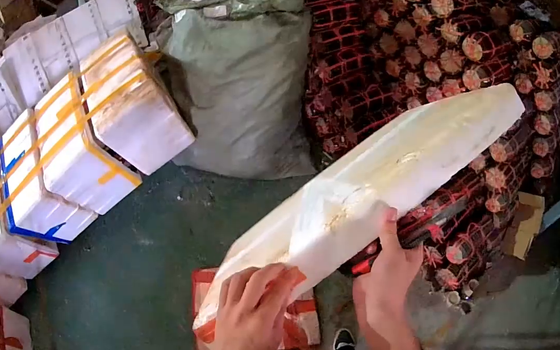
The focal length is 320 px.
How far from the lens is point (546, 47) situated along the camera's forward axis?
1.25 meters

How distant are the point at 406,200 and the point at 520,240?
1.74 metres

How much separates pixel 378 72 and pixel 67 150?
1.85 m

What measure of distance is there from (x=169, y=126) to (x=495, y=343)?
6.379 ft

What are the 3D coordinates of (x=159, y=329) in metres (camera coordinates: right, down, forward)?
(-0.661, 0.796, 1.483)

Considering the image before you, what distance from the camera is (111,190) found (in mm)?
1382

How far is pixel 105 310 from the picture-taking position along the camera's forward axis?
1.45 metres

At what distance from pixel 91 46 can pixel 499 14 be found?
2.38 metres

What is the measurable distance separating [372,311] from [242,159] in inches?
54.18

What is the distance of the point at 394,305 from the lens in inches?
13.05

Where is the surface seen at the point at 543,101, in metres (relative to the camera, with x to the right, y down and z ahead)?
(1.469, -0.488, 1.338)

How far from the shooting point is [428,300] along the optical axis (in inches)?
58.56

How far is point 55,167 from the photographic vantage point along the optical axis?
111.8 cm

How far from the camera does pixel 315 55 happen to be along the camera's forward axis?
5.897 ft

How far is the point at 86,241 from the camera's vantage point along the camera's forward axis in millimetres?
1597

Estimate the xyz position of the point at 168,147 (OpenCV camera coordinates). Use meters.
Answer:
(-0.524, -0.137, 1.447)

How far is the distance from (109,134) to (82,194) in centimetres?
35.8

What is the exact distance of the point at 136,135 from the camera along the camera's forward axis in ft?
4.20
